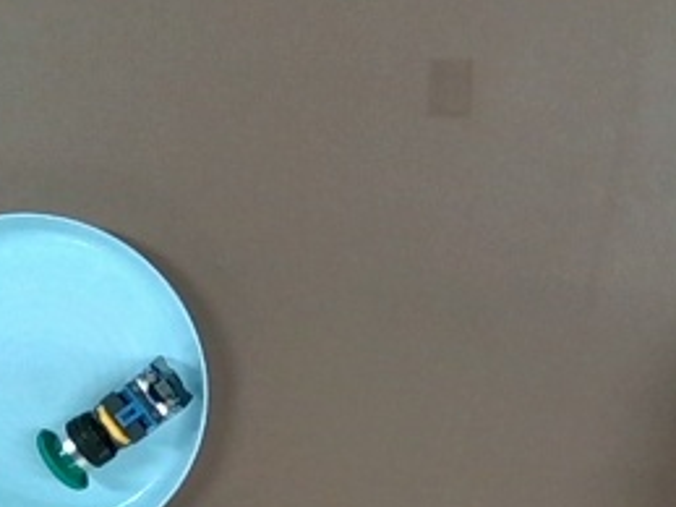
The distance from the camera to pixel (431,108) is 55 centimetres.
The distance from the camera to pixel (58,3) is 56 centimetres.
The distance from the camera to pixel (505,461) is 55 centimetres.
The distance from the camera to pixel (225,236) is 56 centimetres.
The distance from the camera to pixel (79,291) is 56 centimetres.
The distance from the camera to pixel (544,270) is 55 centimetres.
